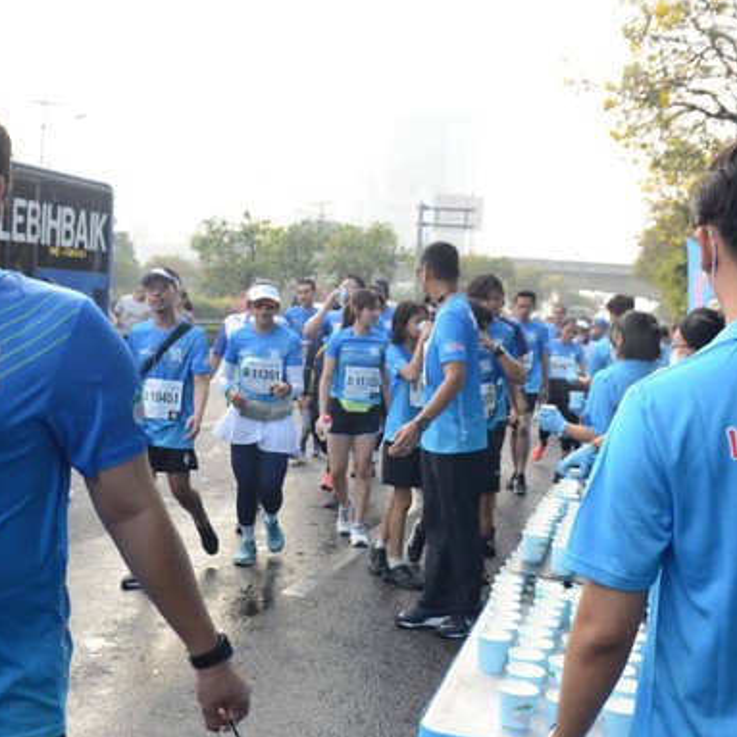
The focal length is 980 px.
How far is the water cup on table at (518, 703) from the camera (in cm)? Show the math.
Edge pixels: (518, 680), (518, 734)
Actual span ~ 14.2 cm
Apparent span = 734 - 680 = 54 px
Depth = focal length * actual span / apparent span = 980 * 14.2 / 54 = 257.7 cm
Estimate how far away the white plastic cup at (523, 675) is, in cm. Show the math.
Edge pixels: (507, 665), (545, 678)
Actual span ~ 11.8 cm
Apparent span = sqrt((545 - 507)**2 + (678 - 665)**2) = 40 px
Depth = focal length * actual span / apparent span = 980 * 11.8 / 40 = 289.1 cm
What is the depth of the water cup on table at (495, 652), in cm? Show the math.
Edge pixels: (494, 629), (494, 676)
Actual span ~ 14.1 cm
Apparent span = 676 - 629 = 47 px
Depth = focal length * actual span / apparent span = 980 * 14.1 / 47 = 294.0 cm
